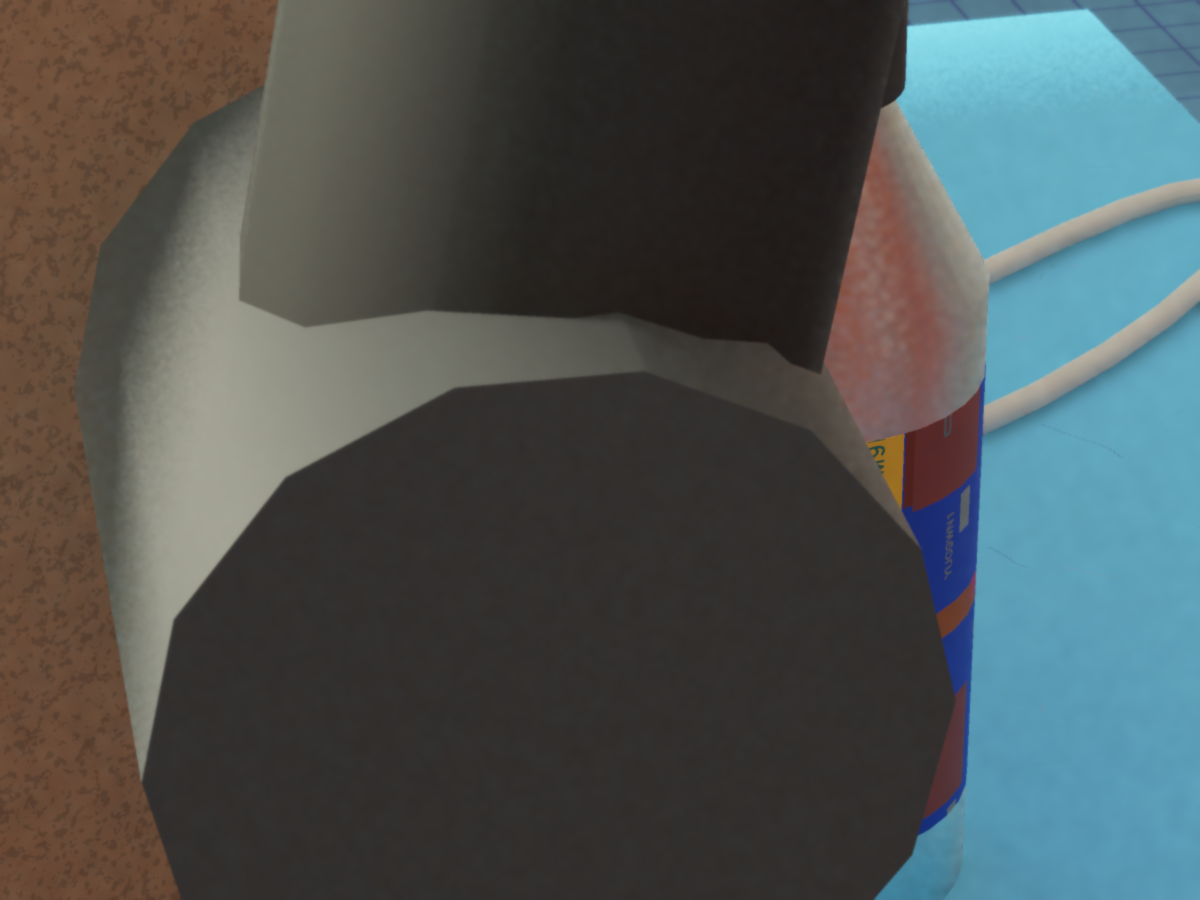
(1) Report the depth value at the spot at pixel x=1000, y=377.
Solution: ~821 mm
(2) Determine whether the spot at pixel x=621, y=898 is positioned at a distance of less than 210 mm from the camera.
Solution: no
(3) camera to the spot at pixel x=505, y=409 distance pls
Solution: ~367 mm
(4) Note to self: check how much farther the spot at pixel x=970, y=245 is from the camera than the spot at pixel x=315, y=622.
Solution: ~253 mm
(5) From the camera, how far is the spot at pixel x=10, y=637?
Solution: ~476 mm
(6) Between the spot at pixel x=1113, y=787 and the spot at pixel x=505, y=409, how far is it?
Solution: ~340 mm
(7) Along the viewing direction, how far away is the spot at pixel x=1113, y=787?
Solution: ~691 mm
(8) What is the direct line distance between the spot at pixel x=970, y=245 and the spot at pixel x=1000, y=377?
Solution: ~197 mm
